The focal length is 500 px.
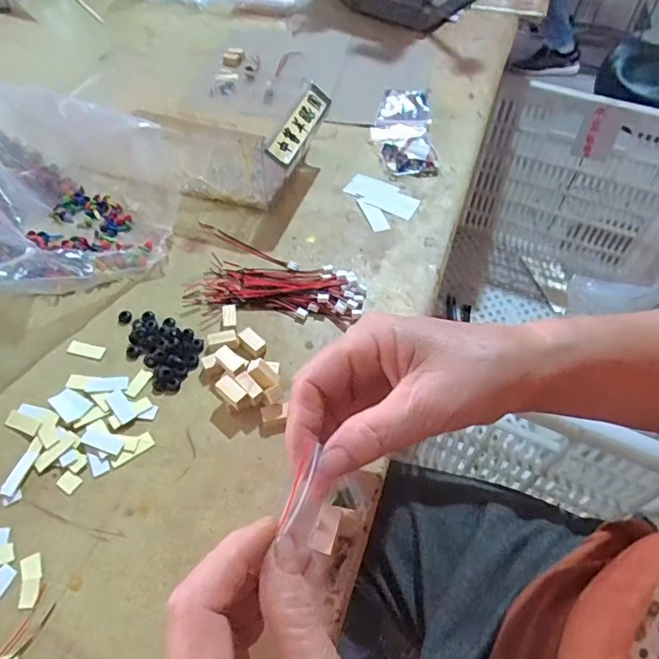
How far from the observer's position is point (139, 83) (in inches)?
21.60

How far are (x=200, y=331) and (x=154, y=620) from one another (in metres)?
0.190

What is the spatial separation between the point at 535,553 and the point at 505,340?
0.302 meters

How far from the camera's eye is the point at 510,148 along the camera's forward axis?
0.914 metres

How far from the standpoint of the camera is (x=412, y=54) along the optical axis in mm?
657

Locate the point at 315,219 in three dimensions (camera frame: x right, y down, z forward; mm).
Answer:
(-13, -102, 462)

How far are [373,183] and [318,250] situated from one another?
11.0 cm

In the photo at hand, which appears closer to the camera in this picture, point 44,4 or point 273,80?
point 273,80

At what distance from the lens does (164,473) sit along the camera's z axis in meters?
0.315

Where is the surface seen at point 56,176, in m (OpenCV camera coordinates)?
(-0.264, -0.147, 0.481)

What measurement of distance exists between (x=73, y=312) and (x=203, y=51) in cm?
44.4

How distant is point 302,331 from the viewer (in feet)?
1.260

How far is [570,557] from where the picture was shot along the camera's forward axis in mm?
392

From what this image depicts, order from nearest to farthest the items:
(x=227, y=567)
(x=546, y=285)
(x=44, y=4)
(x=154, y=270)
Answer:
(x=227, y=567)
(x=154, y=270)
(x=44, y=4)
(x=546, y=285)

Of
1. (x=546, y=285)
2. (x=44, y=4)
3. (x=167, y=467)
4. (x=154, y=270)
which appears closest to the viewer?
(x=167, y=467)

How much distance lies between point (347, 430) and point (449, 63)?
0.596 m

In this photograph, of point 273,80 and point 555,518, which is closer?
point 555,518

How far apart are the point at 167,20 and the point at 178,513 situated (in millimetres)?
703

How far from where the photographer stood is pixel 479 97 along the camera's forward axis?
59.1 cm

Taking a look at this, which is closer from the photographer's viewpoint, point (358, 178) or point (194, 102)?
point (358, 178)

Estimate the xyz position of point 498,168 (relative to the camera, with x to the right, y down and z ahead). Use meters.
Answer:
(0.325, -0.309, 0.957)

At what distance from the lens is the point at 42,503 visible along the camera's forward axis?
0.303 metres

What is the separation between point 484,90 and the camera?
605 mm
